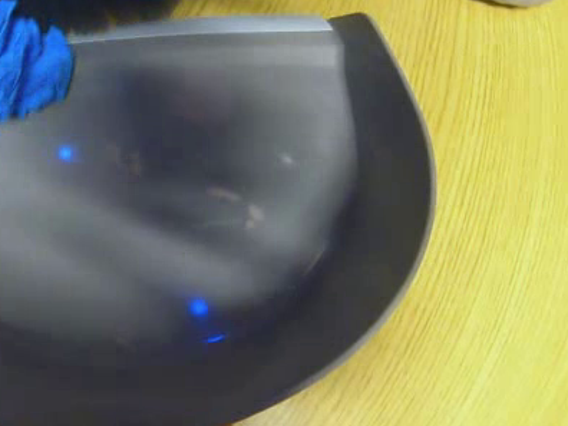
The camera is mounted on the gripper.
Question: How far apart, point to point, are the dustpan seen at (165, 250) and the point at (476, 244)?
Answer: Estimated: 125 millimetres.

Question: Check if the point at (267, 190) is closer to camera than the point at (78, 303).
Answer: no

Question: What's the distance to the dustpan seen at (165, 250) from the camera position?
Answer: Maybe 151 millimetres.

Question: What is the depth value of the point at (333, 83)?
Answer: It's roughly 178 millimetres from the lens.

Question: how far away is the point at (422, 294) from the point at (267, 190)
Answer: 75 millimetres

